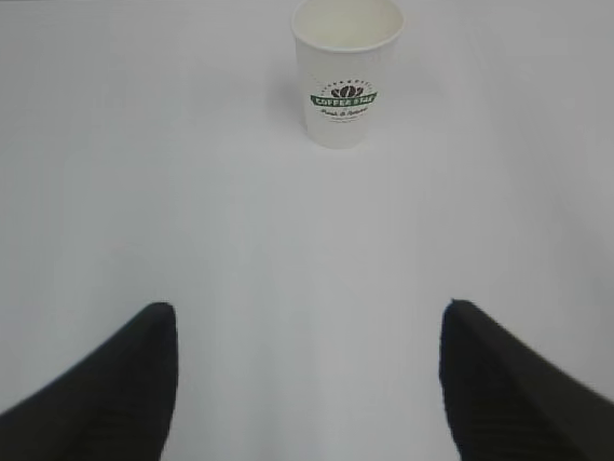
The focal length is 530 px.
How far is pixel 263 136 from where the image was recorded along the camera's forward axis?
19.36 inches

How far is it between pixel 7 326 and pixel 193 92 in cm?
27.1

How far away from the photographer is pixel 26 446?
0.067m

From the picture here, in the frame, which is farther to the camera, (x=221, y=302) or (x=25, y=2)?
(x=25, y=2)

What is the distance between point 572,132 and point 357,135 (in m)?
0.207

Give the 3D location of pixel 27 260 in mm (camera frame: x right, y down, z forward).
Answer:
(-212, 23, 405)

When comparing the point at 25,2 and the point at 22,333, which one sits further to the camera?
the point at 25,2

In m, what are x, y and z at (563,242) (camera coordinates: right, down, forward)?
(0.204, 0.009, 0.430)

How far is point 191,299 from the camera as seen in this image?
0.390 m

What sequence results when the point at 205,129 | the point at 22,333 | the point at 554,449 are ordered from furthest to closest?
the point at 205,129, the point at 22,333, the point at 554,449

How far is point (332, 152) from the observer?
484 millimetres

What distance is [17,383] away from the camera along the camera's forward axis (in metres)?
0.351

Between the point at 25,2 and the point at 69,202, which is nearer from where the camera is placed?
the point at 69,202

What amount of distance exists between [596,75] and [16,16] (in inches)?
24.98

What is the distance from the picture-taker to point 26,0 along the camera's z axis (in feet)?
2.073

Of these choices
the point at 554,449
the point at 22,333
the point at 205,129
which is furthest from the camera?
the point at 205,129

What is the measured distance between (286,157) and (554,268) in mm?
237

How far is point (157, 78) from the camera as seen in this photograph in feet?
1.749

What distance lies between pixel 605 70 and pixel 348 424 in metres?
0.465

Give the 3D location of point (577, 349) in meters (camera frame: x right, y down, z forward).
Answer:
(0.186, 0.081, 0.376)

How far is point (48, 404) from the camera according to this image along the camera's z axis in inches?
3.01

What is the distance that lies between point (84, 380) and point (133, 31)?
573 millimetres

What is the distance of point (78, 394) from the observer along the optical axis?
0.079m
